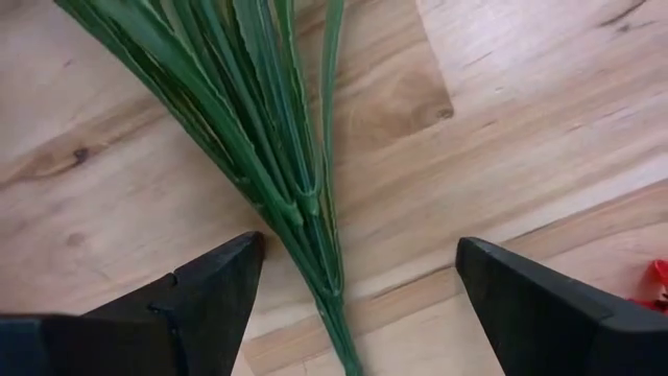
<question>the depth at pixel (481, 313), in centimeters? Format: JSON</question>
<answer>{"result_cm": 9.6}</answer>
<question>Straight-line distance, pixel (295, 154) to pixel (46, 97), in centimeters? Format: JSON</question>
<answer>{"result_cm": 6.9}</answer>
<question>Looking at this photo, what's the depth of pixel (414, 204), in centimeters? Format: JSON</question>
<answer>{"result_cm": 9.4}</answer>
